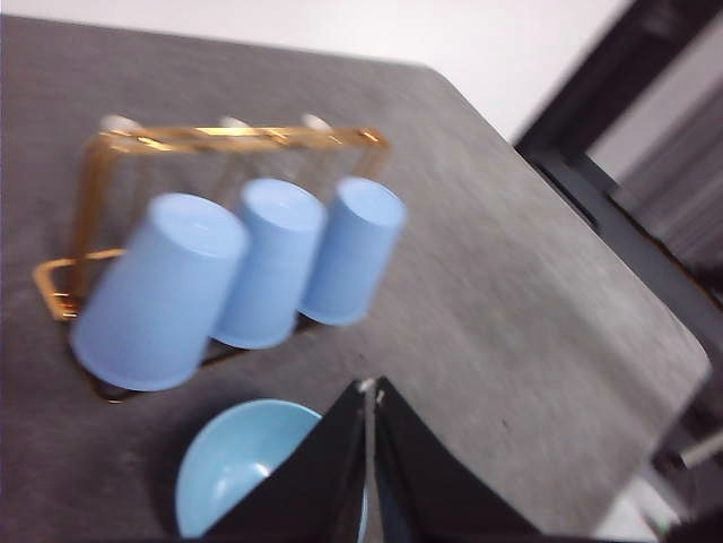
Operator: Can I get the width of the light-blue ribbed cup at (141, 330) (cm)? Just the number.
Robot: 7.0
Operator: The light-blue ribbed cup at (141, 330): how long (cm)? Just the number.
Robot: 12.7
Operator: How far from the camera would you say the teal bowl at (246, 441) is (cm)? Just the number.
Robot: 36.1
